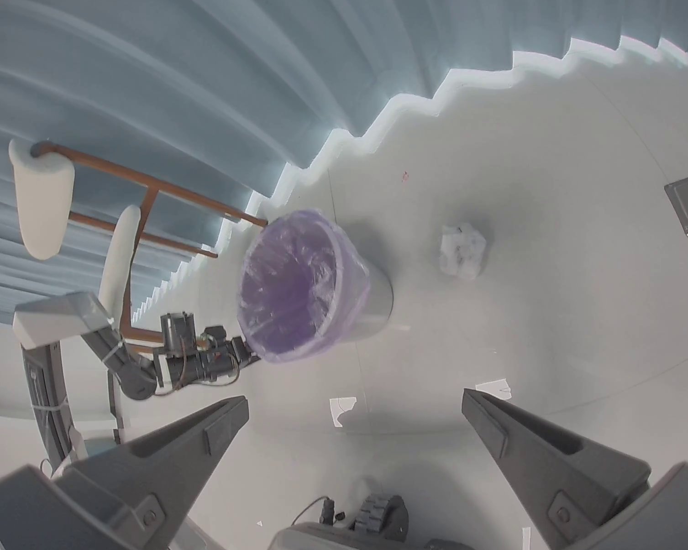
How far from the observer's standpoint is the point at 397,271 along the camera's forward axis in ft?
1.671

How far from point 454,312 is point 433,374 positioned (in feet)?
0.421

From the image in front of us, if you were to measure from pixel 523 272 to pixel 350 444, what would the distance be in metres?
0.520

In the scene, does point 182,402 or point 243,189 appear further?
point 182,402

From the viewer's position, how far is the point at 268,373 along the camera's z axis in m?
0.661

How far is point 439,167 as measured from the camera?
1.654ft

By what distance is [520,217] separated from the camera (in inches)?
15.20

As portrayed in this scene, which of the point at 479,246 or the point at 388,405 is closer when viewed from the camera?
the point at 479,246

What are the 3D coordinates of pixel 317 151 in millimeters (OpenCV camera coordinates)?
(-86, -382, 686)

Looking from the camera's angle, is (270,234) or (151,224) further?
(151,224)

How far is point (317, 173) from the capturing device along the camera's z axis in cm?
73.2

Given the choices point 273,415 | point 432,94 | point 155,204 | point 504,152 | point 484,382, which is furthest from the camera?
point 155,204

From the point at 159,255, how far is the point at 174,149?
0.597 metres

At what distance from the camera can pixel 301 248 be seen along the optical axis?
0.415 metres

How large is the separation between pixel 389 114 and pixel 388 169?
207 mm

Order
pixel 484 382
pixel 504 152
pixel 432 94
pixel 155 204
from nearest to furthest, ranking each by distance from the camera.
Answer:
pixel 484 382 < pixel 504 152 < pixel 432 94 < pixel 155 204

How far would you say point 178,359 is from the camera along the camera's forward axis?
32.3cm

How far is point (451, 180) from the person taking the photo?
48.2 centimetres

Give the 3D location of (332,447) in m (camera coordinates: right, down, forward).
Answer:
(-0.032, 0.420, 0.494)

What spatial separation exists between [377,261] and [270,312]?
0.275 meters

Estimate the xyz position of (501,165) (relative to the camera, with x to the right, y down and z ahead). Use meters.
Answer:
(0.337, -0.239, 0.423)

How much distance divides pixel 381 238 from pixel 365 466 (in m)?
0.533

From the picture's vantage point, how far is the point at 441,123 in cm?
52.4
